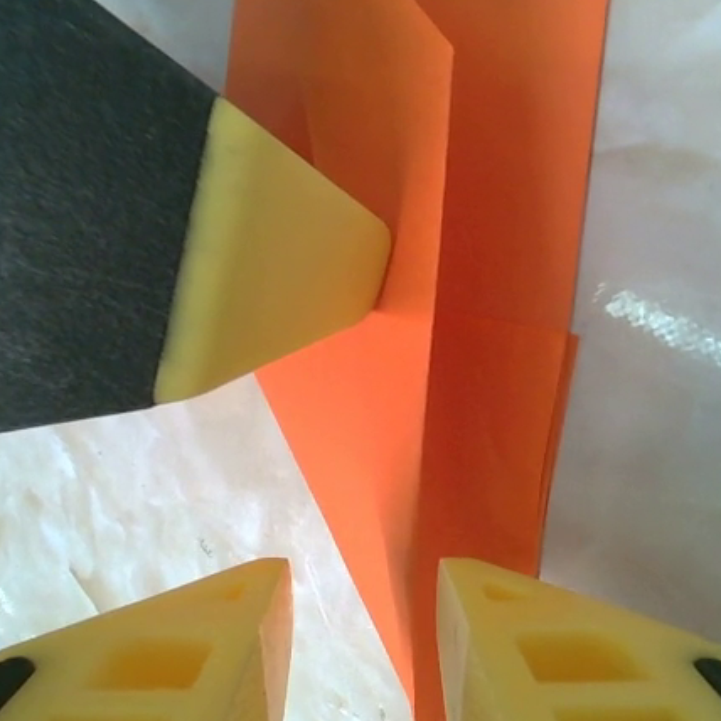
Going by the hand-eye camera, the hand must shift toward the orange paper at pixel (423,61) up.
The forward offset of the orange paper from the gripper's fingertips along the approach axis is 73 millimeters.
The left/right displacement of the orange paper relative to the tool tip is 12 millimeters to the right.
